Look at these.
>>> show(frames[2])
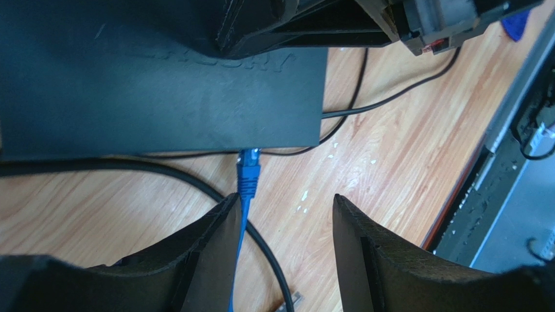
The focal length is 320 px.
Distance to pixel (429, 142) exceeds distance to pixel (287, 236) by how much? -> around 7.7 cm
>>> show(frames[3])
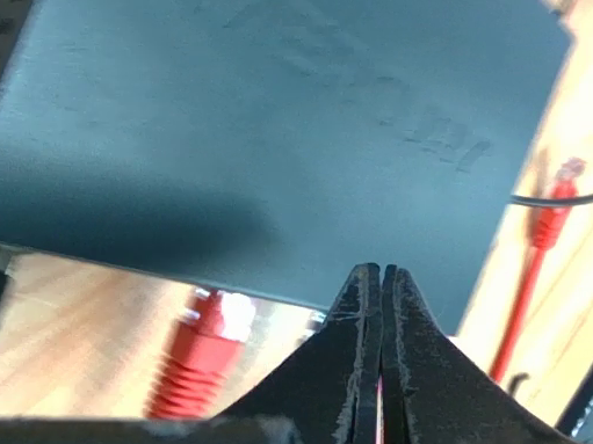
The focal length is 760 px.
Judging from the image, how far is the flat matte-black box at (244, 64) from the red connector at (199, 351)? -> around 6.2 cm
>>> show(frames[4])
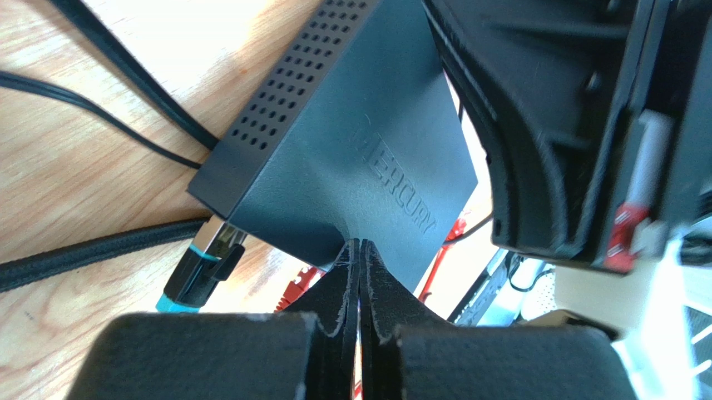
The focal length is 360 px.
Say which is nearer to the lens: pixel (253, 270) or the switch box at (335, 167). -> the switch box at (335, 167)
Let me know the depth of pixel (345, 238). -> around 14.6 cm
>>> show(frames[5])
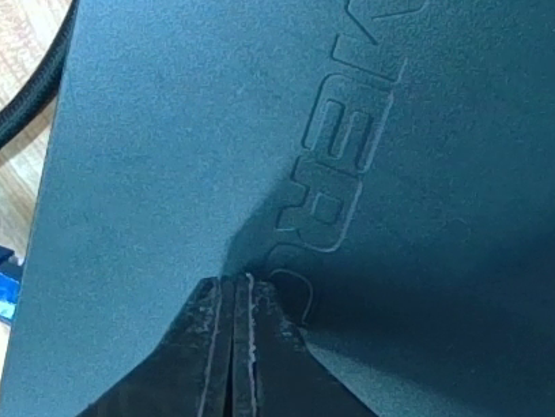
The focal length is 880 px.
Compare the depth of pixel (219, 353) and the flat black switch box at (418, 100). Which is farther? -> the flat black switch box at (418, 100)
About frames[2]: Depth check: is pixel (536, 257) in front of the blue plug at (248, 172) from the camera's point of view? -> nope
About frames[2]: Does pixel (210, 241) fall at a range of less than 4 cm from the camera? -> nope
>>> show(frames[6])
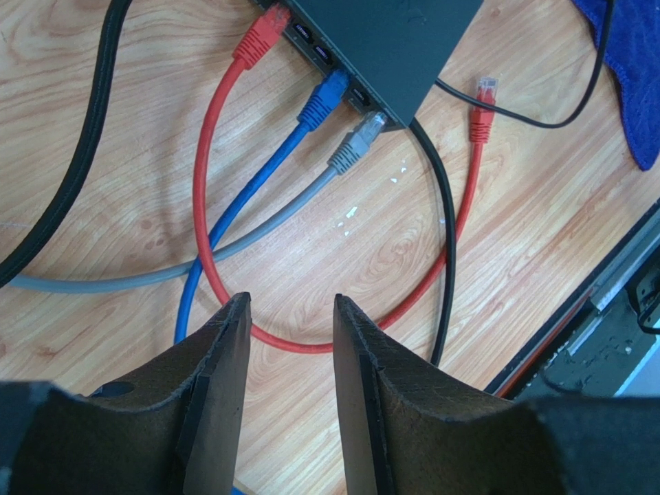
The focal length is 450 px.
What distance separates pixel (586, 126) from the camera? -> around 39.9 cm
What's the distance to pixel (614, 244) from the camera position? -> around 45.9 cm
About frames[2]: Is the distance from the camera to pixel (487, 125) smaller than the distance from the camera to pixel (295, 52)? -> nope
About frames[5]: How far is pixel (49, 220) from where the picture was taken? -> around 15.9 cm
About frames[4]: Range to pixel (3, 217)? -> around 8.8 cm
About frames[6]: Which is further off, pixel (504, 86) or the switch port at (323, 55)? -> pixel (504, 86)
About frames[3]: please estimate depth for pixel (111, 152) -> around 12.2 cm
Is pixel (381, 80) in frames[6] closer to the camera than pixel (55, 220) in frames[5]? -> nope
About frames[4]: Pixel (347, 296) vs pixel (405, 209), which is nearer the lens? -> pixel (347, 296)
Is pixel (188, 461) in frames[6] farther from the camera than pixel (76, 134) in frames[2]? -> nope
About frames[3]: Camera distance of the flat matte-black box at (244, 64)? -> around 13.5 cm
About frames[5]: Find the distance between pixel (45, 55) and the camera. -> around 18.0 cm
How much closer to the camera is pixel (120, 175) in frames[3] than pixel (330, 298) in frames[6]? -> 16.5 cm
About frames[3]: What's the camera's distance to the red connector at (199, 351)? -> around 16.2 cm
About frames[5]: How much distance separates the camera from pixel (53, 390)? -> around 16.9 cm
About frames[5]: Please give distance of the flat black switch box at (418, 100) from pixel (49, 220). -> around 7.1 cm
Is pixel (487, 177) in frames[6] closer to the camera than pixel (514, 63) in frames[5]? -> nope
